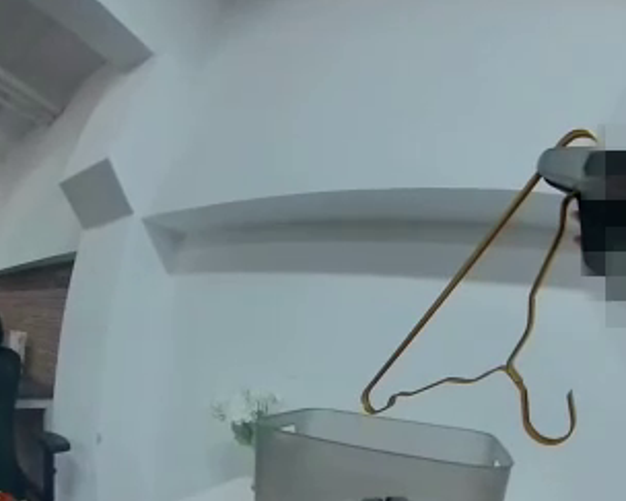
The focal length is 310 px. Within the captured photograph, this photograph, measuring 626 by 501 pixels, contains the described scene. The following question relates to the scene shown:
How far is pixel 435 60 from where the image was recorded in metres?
0.80

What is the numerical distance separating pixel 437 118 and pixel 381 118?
139mm

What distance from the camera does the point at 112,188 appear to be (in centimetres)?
105.3

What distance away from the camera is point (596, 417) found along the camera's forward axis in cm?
43.3

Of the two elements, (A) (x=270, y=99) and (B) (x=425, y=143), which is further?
(A) (x=270, y=99)

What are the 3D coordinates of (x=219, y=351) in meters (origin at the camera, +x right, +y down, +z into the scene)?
(-0.303, 0.304, 0.945)

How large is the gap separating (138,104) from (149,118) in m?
0.07

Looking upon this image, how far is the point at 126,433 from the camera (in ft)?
2.89

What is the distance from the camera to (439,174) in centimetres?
65.4

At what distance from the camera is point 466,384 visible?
598 millimetres

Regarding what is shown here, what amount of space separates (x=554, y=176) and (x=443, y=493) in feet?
1.12

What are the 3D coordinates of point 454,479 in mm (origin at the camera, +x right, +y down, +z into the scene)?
(149, 246, 252)

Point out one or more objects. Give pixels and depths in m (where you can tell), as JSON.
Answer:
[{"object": "container", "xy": [381, 456], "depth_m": 0.292}, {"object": "hanger", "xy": [482, 320]}]

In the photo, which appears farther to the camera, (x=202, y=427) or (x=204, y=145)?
(x=204, y=145)

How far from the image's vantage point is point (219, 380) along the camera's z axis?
2.979ft

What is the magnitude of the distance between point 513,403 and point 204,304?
38.11 inches

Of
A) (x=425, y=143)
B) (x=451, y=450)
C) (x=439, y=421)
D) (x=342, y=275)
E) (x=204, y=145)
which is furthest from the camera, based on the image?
(x=204, y=145)

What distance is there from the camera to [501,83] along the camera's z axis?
689 millimetres
